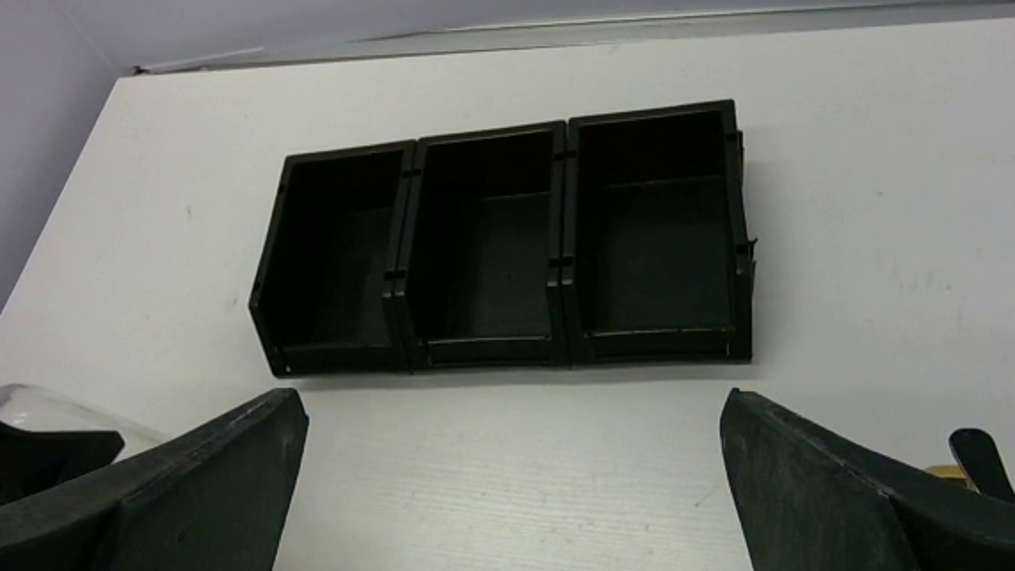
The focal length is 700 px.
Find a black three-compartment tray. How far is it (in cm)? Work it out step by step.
Position in the image: (578, 242)
Endpoints: (265, 247), (744, 230)
Size in pixels = √((744 − 265)² + (247 − 230)²) = 479 px
Physical size ≈ 35.9 cm
Distance from the camera = focal length × physical size ÷ size in pixels = 700 × 35.9 ÷ 479 = 52.5 cm
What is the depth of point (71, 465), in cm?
37.7
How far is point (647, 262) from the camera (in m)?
0.54
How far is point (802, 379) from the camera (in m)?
0.47
